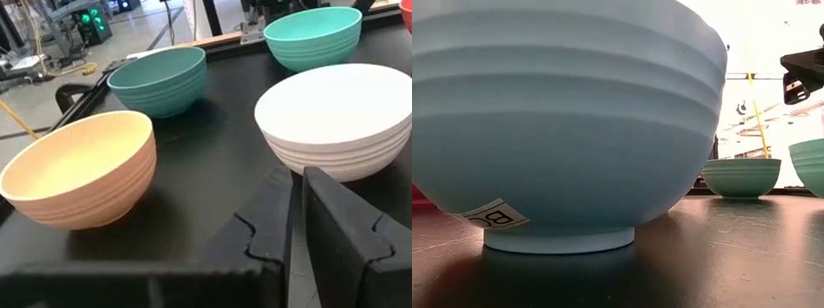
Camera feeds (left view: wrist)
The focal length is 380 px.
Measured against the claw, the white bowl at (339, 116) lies right.
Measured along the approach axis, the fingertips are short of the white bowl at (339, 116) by 29.0cm.
